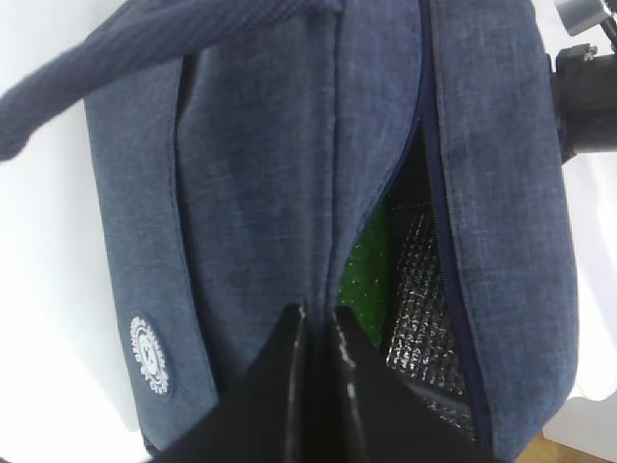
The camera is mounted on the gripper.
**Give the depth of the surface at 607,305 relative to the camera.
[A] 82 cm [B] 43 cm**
[B] 43 cm

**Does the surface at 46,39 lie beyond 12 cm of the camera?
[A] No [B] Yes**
[B] Yes

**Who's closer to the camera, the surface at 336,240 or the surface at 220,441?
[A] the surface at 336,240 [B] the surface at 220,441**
[B] the surface at 220,441

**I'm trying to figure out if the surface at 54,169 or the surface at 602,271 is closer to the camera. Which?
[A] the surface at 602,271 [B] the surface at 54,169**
[B] the surface at 54,169

